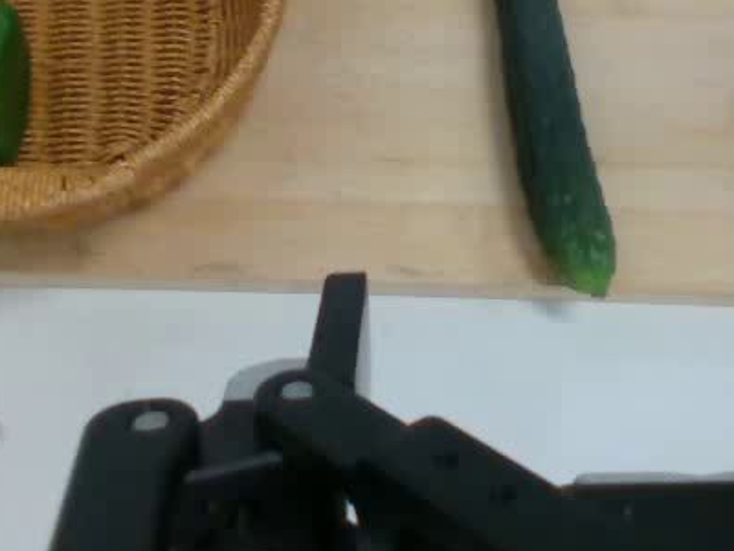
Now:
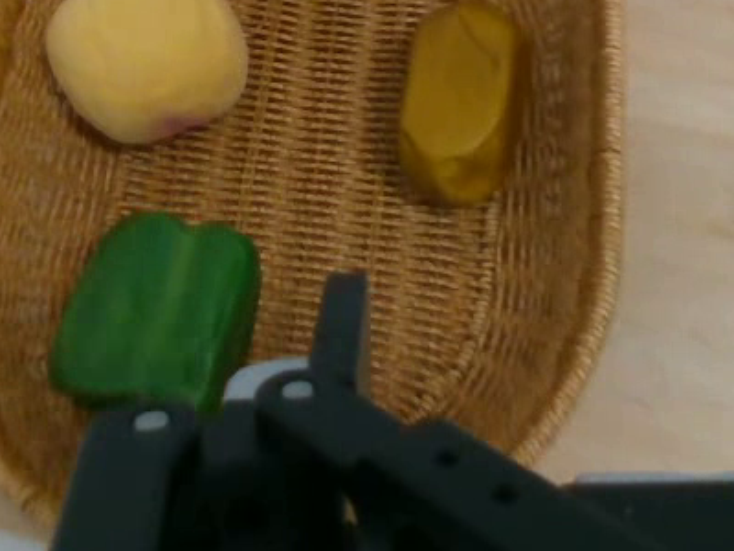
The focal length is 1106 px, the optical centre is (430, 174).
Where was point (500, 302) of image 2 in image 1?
[224, 43]
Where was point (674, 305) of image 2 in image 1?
[358, 29]
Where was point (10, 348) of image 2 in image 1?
out of view
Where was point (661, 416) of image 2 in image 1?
[356, 101]
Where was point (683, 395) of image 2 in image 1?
[371, 85]
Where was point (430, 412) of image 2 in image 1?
[179, 124]
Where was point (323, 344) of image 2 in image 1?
on the gripper
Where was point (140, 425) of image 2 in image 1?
on the gripper
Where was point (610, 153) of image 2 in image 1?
out of view
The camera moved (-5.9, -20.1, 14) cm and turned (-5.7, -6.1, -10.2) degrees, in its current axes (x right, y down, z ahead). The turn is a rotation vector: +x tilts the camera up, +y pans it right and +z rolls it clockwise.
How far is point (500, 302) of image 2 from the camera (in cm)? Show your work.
Same point in image 1: (224, 43)
Lens distortion: small
Without the rotation = (224, 43) rotated by (5.7, 6.1, 10.2) degrees = (377, -92)
Shift in y = -92 - 302 = -394 px
Pixels from centre = -92 - 174 = -266 px
Depth = (focal length · move down - pixels from centre · move ahead) / shift = (1106 · (-20.1) - (-266) · 14) / (-394) = (-22230.6 - (-3724)) / (-394) = -18506.6 / (-394) = 47.0 cm
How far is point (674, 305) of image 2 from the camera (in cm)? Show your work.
Same point in image 1: (358, 29)
Lens distortion: small
Without the rotation = (358, 29) rotated by (5.7, 6.1, 10.2) degrees = (512, -84)
Shift in y = -84 - 305 = -389 px
Pixels from centre = -84 - 174 = -258 px
Depth = (focal length · move down - pixels from centre · move ahead) / shift = (1106 · (-20.1) - (-258) · 14) / (-389) = (-22230.6 - (-3612)) / (-389) = -18618.6 / (-389) = 47.9 cm
